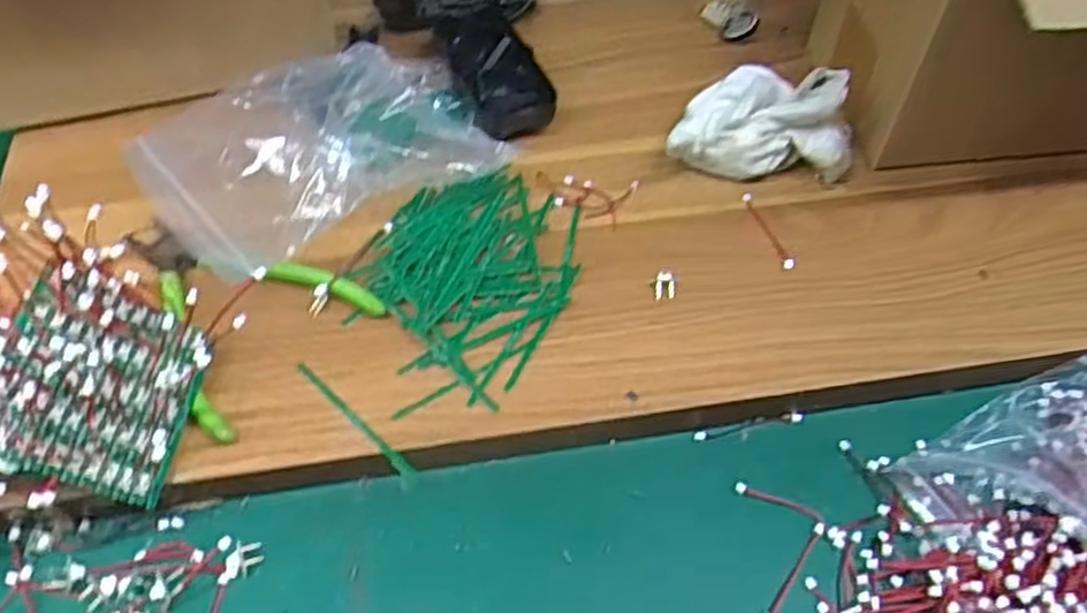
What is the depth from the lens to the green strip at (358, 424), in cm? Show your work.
Opposite edges: (302, 362), (410, 475)
True size parallel to the image plane: about 7.6 cm
Size in the image = sqrt((410 - 302)^2 + (475 - 362)^2) = 156 px
Focal length: about 860 px
Depth = focal length * true size / size in the image = 860 * 7.6 / 156 = 41.9 cm
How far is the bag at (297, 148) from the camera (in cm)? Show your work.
Opposite edges: (157, 218), (450, 90)
True size parallel to the image plane: about 18.5 cm
Size in the image = sqrt((450 - 157)^2 + (218 - 90)^2) = 320 px
Depth = focal length * true size / size in the image = 860 * 18.5 / 320 = 49.7 cm
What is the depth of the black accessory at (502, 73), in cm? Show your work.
Opposite edges: (461, 14), (528, 135)
True size parallel to the image plane: about 8.9 cm
Size in the image = sqrt((528 - 461)^2 + (135 - 14)^2) = 138 px
Depth = focal length * true size / size in the image = 860 * 8.9 / 138 = 55.5 cm
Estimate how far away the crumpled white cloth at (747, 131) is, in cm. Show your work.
Opposite edges: (667, 136), (851, 142)
True size parallel to the image plane: about 11.1 cm
Size in the image = sqrt((851 - 667)^2 + (142 - 136)^2) = 184 px
Depth = focal length * true size / size in the image = 860 * 11.1 / 184 = 51.9 cm
